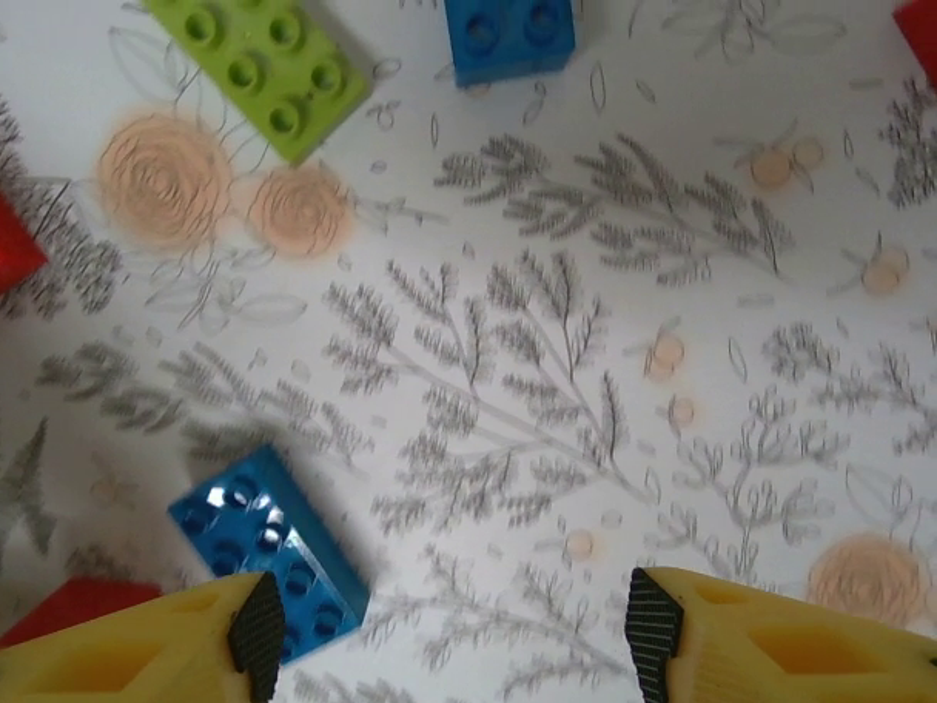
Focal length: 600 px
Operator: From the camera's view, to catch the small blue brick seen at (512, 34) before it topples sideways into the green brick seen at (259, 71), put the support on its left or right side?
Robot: left
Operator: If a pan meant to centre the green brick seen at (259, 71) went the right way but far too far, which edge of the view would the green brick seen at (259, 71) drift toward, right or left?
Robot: right
